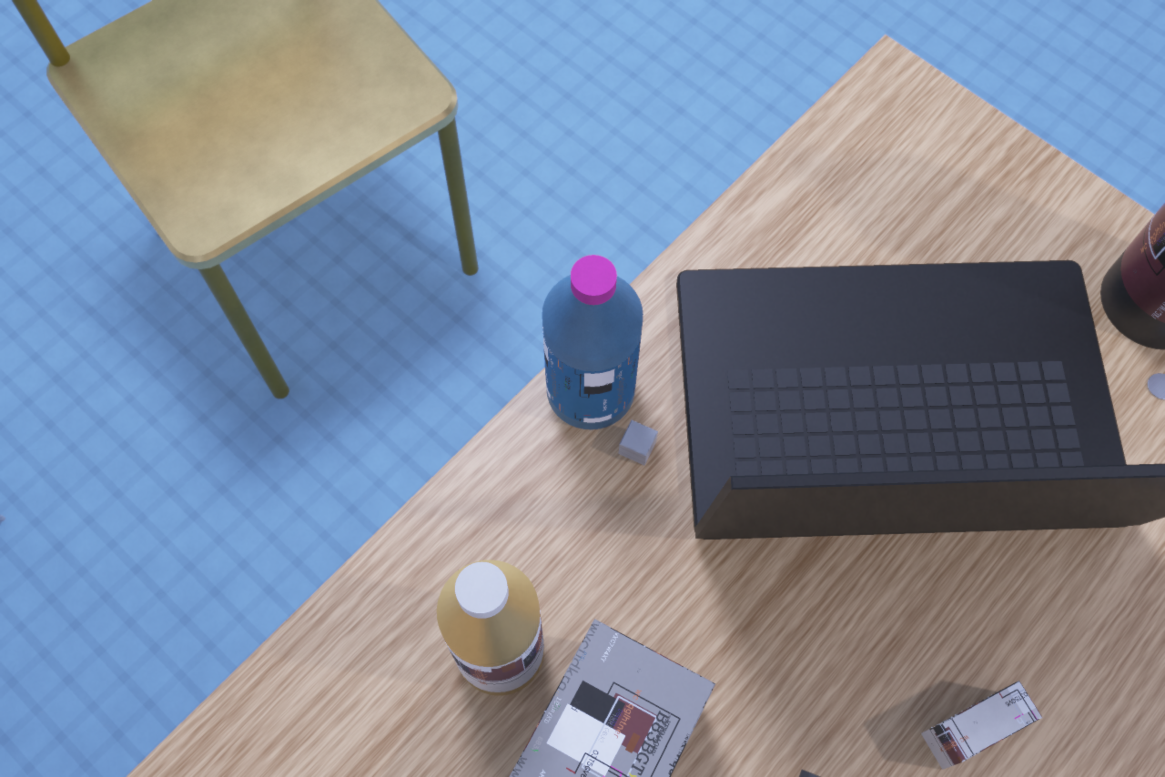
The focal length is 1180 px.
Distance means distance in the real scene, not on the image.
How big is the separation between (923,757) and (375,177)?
61.16 inches

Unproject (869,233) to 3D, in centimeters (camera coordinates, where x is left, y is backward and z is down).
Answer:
(-24.0, -98.8, -13.0)

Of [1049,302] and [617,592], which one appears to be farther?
[1049,302]

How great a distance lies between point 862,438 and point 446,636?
364 millimetres

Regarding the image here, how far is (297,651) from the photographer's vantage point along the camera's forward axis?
2.778 feet

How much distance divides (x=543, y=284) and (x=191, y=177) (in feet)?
2.14

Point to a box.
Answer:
[981, 725]

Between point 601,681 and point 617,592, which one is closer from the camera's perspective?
point 601,681

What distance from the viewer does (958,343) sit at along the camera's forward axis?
0.93 meters

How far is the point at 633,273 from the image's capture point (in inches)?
79.84

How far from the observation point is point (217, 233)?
5.002 ft

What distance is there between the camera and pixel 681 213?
2.08 m

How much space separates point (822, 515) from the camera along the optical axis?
78.2 cm

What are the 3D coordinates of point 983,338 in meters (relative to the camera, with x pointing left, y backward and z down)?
(-0.318, -0.936, -0.040)

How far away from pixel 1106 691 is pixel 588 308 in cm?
45.9

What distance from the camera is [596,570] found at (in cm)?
87.1

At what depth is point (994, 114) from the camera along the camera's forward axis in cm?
103.7

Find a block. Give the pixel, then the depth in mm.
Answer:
(638, 442), 888 mm

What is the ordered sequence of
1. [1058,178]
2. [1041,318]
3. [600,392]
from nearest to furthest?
1. [600,392]
2. [1041,318]
3. [1058,178]
